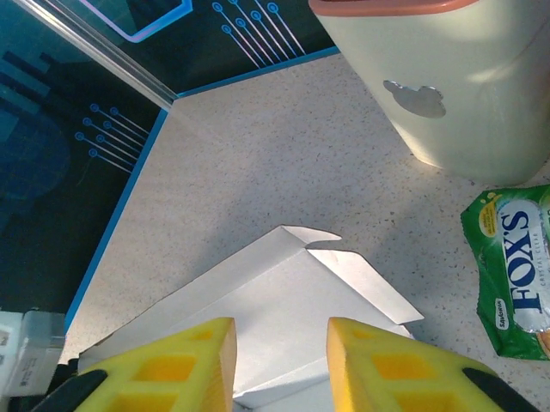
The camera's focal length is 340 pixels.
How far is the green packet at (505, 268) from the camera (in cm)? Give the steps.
Real size ~ 12.9 cm
Edge pixels: (505, 189), (505, 355)
Size in pixels = 355 - 189 = 166 px
Depth = focal length * real size / size in pixels = 340 * 12.9 / 166 = 26.4 cm
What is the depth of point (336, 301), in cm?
23.5
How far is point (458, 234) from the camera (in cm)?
30.1
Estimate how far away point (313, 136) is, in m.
0.47
